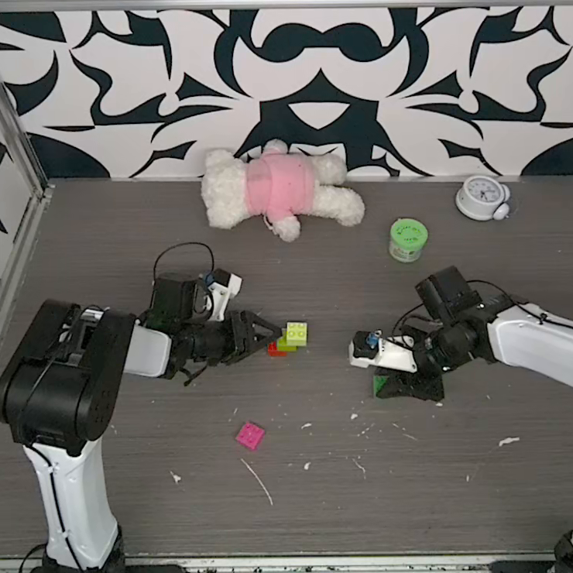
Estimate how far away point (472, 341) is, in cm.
69.1
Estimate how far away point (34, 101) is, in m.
1.123
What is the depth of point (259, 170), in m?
1.105
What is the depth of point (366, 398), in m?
0.929
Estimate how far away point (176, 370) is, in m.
0.791
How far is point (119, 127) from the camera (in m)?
1.173
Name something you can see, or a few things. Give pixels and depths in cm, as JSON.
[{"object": "yellow-green lego brick", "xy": [295, 335], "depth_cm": 93.8}, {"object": "pink lego brick", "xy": [249, 435], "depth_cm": 87.1}, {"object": "white teddy bear pink shirt", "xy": [280, 187], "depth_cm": 109.9}, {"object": "green lidded jar", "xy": [409, 235], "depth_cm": 108.5}, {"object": "white alarm clock", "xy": [482, 197], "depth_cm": 116.0}]
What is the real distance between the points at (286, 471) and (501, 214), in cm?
63.8
